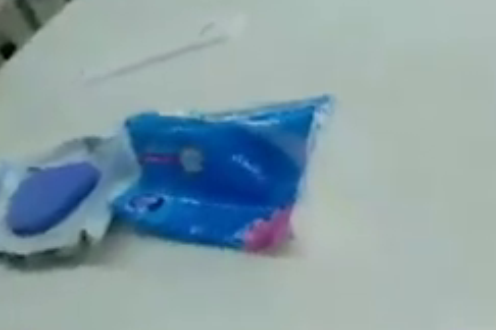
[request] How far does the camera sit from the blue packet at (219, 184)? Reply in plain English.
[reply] The z-distance from the camera to the blue packet at (219, 184) is 25.0 cm.
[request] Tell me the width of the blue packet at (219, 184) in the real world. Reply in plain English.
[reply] The physical width of the blue packet at (219, 184) comes out to 7.5 cm.
